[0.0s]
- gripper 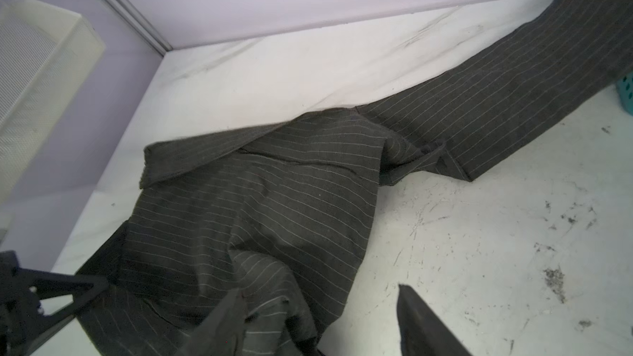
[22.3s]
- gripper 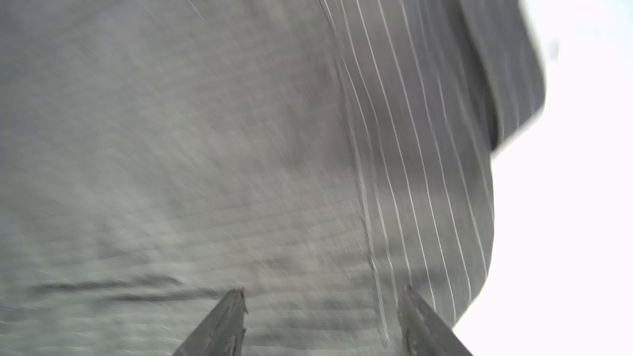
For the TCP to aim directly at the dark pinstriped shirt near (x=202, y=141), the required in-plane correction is 100 mm to the left and 9 mm up.
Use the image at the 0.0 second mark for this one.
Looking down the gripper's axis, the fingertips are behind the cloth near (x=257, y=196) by 248 mm.
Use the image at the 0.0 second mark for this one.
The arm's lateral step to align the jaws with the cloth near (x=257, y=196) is 90 mm to the left.
